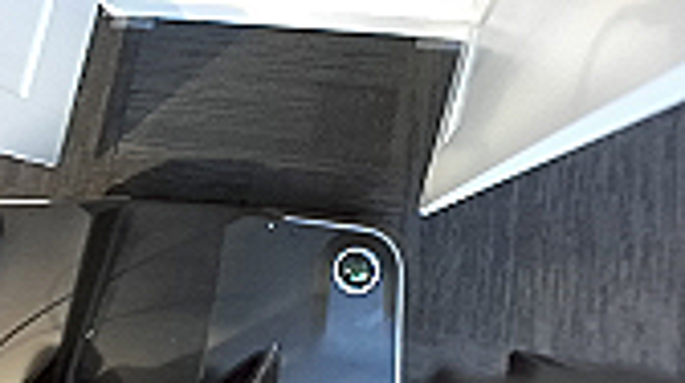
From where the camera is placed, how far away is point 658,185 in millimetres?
670

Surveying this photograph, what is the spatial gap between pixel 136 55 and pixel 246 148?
1.130 ft

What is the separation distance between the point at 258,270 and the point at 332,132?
37.7 cm

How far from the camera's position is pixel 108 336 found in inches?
18.53

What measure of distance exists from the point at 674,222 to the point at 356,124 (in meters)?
0.628

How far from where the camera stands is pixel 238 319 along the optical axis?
0.439 meters

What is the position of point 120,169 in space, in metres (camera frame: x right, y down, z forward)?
(-0.463, -0.056, 0.772)

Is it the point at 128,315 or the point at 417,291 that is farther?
the point at 417,291

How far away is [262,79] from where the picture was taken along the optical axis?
766mm

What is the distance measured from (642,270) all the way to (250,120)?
2.673ft

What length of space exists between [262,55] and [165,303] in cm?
54.3

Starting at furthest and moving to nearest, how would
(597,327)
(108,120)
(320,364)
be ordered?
1. (108,120)
2. (597,327)
3. (320,364)

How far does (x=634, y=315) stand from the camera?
2.128 feet

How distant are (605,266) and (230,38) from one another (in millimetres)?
889

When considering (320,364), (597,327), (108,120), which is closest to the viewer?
(320,364)

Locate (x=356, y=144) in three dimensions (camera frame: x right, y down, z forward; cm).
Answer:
(5.0, -10.3, 73.2)

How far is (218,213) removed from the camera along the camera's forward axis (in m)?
0.522

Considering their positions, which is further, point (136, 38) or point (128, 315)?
point (136, 38)

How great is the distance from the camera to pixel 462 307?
0.677 metres

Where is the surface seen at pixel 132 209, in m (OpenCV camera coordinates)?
(-0.302, 0.023, 0.535)

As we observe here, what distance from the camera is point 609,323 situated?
0.652m

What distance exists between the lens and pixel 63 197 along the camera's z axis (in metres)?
0.773

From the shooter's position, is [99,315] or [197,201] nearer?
[99,315]
